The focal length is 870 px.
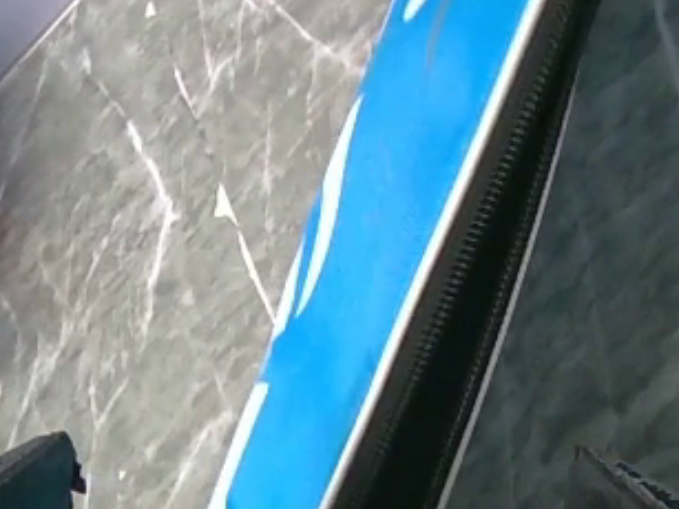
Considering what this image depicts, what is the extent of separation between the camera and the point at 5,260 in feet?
1.766

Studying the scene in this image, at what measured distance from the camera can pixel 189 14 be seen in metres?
0.529

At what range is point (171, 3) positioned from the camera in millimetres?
548

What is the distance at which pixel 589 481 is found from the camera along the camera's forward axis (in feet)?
0.430

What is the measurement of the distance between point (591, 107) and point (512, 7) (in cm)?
15.9

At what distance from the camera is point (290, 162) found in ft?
1.341

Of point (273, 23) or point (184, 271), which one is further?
point (273, 23)

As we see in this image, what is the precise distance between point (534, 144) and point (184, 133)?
33.6cm

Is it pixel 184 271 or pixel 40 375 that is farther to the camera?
pixel 40 375

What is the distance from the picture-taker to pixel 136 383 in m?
0.407

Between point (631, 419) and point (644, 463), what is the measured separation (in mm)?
14

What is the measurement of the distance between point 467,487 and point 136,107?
331mm

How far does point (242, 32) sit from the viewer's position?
0.484 meters

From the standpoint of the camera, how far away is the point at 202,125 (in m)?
0.467

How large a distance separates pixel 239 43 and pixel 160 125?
0.208 feet

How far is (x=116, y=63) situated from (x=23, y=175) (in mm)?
96

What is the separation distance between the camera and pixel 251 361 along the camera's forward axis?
1.200 feet

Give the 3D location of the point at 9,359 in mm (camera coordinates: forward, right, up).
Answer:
(487, -186, -60)

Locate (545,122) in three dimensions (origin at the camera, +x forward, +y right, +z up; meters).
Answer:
(0.165, 0.038, 0.024)

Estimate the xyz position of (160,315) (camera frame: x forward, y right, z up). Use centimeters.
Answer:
(41.9, -8.6, -3.0)
